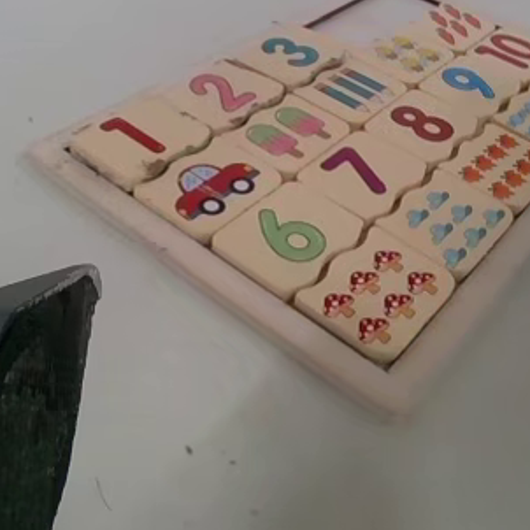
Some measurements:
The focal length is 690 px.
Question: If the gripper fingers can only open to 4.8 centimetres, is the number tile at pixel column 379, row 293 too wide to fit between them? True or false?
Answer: false

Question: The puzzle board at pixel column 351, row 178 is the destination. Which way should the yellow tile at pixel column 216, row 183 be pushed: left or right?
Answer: right

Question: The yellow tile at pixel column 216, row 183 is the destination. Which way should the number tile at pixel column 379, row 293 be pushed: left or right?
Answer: left

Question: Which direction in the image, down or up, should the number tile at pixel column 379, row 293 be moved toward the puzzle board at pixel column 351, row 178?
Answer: up

